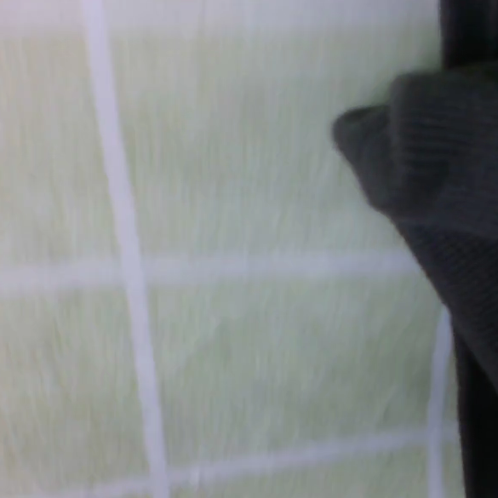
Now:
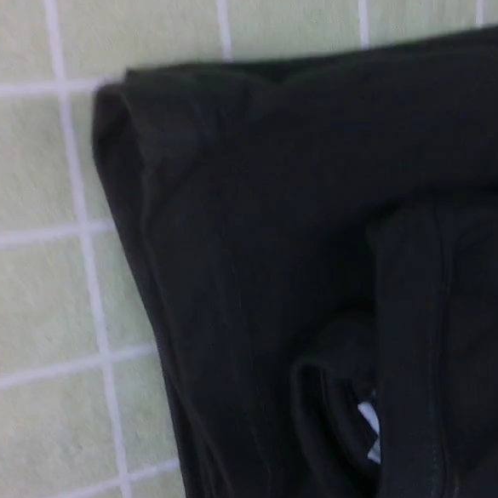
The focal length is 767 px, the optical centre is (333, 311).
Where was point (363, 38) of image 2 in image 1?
out of view
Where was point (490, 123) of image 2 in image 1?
out of view
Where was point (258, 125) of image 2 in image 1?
out of view
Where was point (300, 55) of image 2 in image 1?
out of view
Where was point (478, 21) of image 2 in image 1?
out of view
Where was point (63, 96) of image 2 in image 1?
out of view
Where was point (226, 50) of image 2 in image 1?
out of view
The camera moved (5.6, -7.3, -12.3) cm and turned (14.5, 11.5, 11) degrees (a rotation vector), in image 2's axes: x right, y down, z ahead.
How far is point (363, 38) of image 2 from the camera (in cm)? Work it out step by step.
Match in image 1: out of view, so can't triangulate
Depth by eye ≈ 24.6 cm
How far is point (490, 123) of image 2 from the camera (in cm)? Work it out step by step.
Match in image 1: out of view, so can't triangulate
Depth by eye ≈ 26.2 cm
